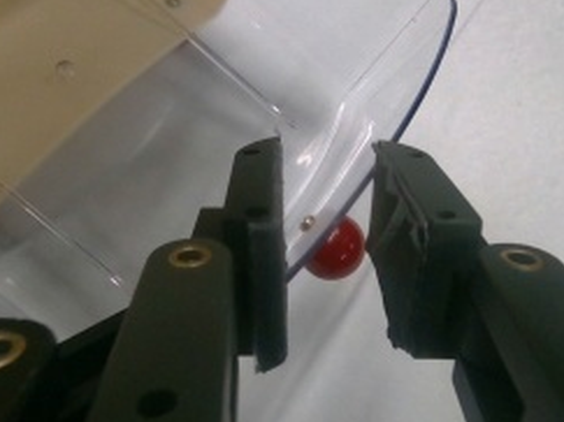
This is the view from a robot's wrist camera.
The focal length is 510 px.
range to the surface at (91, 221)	6.3 inches.
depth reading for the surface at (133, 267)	6.2 inches.
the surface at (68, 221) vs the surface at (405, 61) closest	The surface at (68, 221).
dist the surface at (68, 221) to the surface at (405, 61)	5.4 inches.
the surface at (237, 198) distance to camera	3.6 inches.
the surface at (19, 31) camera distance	6.4 inches.
